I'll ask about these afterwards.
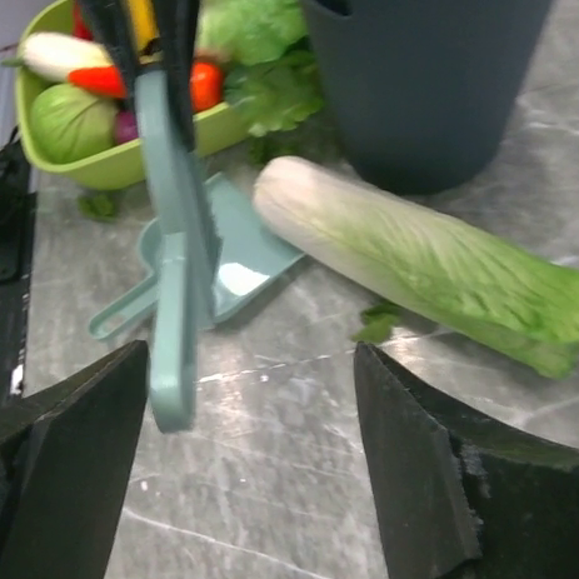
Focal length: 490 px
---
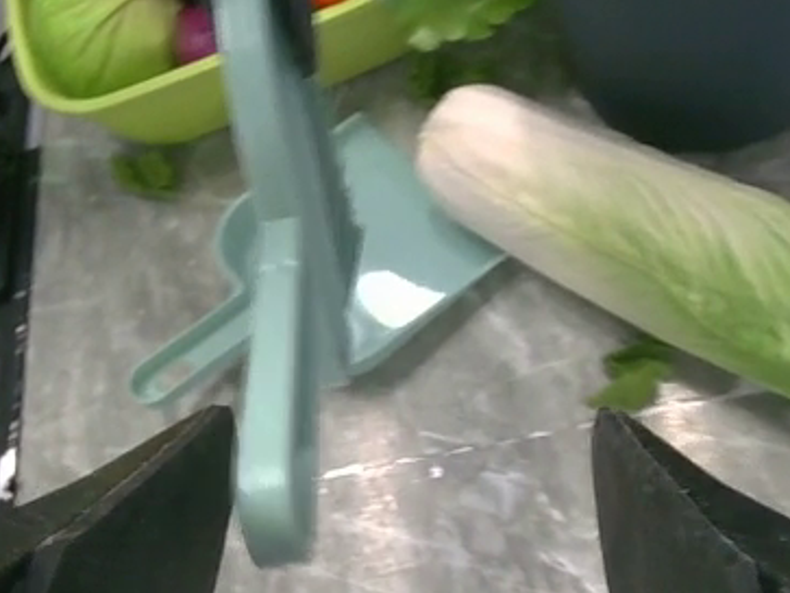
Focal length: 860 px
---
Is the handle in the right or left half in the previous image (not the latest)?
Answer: left
